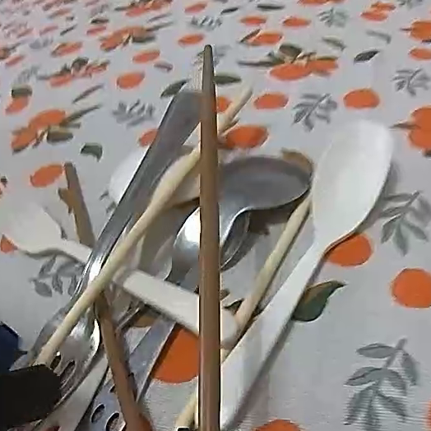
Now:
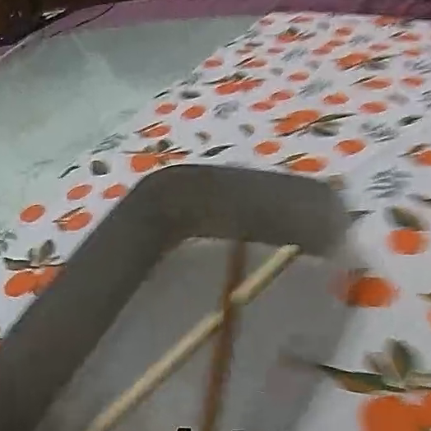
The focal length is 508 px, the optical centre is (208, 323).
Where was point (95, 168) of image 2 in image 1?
out of view
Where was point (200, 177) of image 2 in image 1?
out of view
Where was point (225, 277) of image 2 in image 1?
out of view
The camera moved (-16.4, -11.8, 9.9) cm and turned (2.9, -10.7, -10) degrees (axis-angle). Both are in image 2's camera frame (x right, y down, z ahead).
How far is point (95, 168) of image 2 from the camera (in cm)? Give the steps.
In image 1: out of view, so can't triangulate
Estimated depth: about 40.9 cm
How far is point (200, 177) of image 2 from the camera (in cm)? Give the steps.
In image 1: out of view, so can't triangulate
Estimated depth: about 27.5 cm
